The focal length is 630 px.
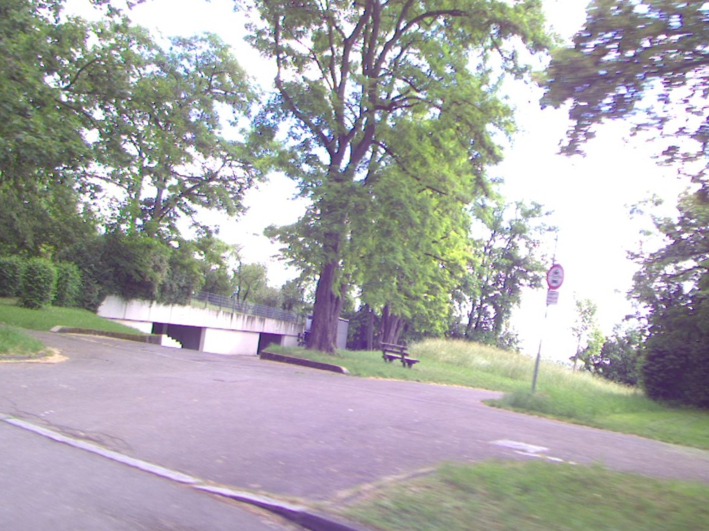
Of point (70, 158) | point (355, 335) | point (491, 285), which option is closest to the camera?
point (70, 158)

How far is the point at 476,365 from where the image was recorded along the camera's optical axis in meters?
29.9

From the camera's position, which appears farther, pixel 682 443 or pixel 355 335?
pixel 355 335

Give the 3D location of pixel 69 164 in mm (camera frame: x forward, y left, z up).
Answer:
(13242, 5467, 1844)

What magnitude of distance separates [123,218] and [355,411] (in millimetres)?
26234

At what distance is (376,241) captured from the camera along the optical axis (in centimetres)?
2206

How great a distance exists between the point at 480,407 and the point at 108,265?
81.0ft

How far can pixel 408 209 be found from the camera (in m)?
19.9

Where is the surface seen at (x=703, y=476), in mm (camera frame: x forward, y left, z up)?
(7438, -4428, -2567)

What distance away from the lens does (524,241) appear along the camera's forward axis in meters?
62.5

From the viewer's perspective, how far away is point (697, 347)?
18.7m

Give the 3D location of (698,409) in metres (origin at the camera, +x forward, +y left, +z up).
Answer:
(18.13, -10.54, -4.22)

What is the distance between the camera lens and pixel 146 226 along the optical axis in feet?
110

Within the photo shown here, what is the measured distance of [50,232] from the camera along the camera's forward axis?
33735 millimetres

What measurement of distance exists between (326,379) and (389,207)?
7541mm

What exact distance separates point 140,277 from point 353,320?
3640 cm

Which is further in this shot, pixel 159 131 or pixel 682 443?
pixel 159 131

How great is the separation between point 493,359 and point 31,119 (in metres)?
22.7

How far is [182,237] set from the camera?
42.4 metres

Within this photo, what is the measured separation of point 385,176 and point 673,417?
11392mm

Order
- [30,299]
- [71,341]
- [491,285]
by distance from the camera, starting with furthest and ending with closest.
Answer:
[491,285] → [30,299] → [71,341]

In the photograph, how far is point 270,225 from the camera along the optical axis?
32086mm

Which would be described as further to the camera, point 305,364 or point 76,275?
point 76,275
